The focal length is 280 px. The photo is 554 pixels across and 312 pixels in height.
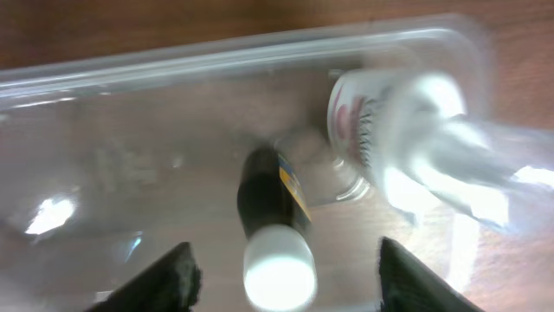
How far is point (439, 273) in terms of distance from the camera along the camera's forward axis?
25.8cm

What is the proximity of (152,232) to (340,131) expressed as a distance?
17.4 cm

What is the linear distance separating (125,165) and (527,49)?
1.028ft

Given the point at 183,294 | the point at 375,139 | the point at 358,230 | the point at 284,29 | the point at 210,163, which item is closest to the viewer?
the point at 183,294

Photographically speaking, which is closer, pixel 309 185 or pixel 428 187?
pixel 428 187

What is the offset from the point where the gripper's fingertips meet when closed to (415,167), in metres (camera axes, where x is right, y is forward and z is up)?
(0.053, 0.010, 0.030)

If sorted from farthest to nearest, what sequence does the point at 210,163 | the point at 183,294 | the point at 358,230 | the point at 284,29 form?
the point at 358,230, the point at 210,163, the point at 284,29, the point at 183,294

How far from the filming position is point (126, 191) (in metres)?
0.223

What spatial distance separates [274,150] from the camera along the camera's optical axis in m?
0.218

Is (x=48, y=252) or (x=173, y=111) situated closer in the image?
(x=173, y=111)

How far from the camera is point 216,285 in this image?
252mm

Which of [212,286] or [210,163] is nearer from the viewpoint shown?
[210,163]

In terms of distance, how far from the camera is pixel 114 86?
20.0 cm

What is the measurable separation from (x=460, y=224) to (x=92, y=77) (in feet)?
1.045

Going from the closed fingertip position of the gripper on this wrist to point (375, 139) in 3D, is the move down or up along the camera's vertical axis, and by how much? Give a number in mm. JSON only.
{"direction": "up", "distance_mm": 42}

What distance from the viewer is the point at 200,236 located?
23.7 cm

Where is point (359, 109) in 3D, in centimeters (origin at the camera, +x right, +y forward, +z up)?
(4.4, 14.4, 2.3)

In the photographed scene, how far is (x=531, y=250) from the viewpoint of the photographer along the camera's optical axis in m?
0.255

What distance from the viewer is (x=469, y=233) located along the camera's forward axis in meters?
0.247

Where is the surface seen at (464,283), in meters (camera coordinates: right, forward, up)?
(0.179, 0.262, -0.122)

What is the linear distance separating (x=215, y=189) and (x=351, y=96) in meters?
0.128

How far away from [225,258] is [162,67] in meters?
0.163

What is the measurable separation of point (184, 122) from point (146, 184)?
0.196 ft

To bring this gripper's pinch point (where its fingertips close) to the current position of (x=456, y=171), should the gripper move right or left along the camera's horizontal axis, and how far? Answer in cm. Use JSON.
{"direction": "right", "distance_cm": 6.1}

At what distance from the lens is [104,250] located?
0.237m

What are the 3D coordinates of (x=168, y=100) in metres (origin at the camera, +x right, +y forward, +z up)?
(-0.077, 0.204, 0.040)

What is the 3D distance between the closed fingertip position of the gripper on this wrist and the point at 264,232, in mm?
39
